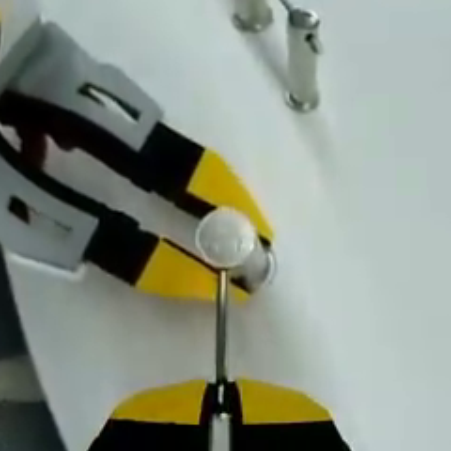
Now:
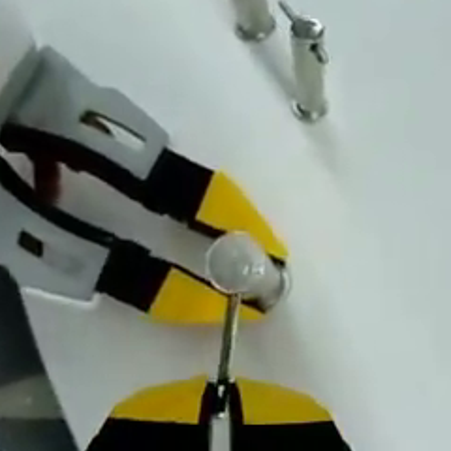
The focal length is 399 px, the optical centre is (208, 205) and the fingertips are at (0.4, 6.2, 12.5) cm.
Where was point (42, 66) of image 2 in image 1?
[44, 40]
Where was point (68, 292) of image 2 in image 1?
[54, 260]
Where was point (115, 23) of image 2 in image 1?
[116, 6]
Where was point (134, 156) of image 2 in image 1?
[129, 129]
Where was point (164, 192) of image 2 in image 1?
[155, 165]
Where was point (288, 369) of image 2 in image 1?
[272, 351]
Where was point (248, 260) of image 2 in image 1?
[237, 237]
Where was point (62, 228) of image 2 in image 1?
[53, 195]
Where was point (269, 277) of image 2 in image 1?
[257, 256]
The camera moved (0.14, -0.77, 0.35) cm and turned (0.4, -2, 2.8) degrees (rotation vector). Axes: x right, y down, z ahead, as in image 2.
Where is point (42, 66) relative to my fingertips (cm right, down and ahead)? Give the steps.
In image 1: (44, 40)
Lens distortion: too large to triangulate
Depth by eye ≈ 13.2 cm
Right of the camera ≈ -6.1 cm
Down from the camera ≈ -5.1 cm
Offset = (right, down, depth) - fingertips = (-6.1, -5.1, 13.2) - (0.4, 6.2, 12.5) = (-6.5, -11.3, 0.7) cm
Would closing now pinch that exact spot? no
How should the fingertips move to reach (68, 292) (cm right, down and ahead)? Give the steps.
In image 1: (54, 260)
Lens distortion: large, but it mostly cancels out here
With the camera's turn undone = (54, 260) rotated by (-0.4, 2, -2.8) degrees = (73, 269)
Parallax in y = 269 - 292 = -23 px
Pixels from centre = 269 - 205 = 64 px
Depth = (focal length · move down - pixels from centre · move ahead) / parallax = (399 · (-0.77) - 64 · 0.35) / (-23) = (-307.23 - 22.4) / (-23) = -329.63 / (-23) = 14.3 cm
Right of the camera ≈ -5.3 cm
Down from the camera ≈ 3.3 cm
Offset = (right, down, depth) - fingertips = (-5.3, 3.3, 14.3) - (0.4, 6.2, 12.5) = (-5.7, -2.9, 1.8) cm
Would closing now pinch that exact spot? no
